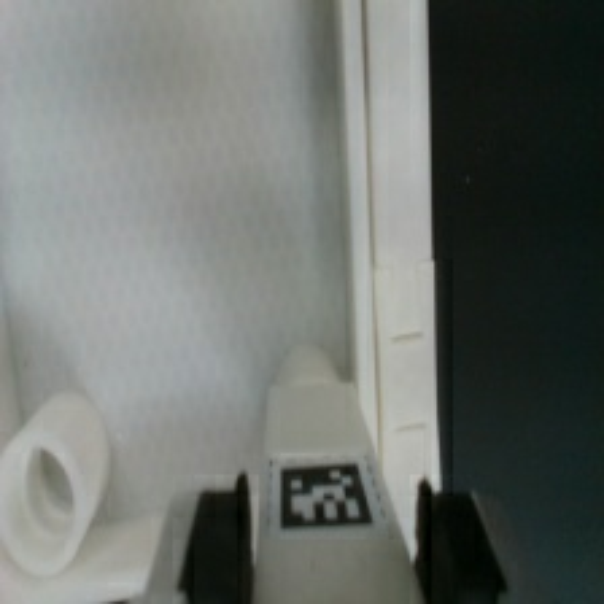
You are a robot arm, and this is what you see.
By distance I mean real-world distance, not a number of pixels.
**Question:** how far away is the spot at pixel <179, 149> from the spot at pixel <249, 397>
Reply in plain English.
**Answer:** The distance is about 6.4 centimetres.

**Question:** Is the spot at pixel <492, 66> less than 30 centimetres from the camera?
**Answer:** yep

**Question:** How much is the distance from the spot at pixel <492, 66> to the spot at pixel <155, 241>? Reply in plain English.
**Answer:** Roughly 14.3 centimetres.

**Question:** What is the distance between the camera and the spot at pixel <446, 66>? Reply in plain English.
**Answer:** Maybe 17.3 centimetres.

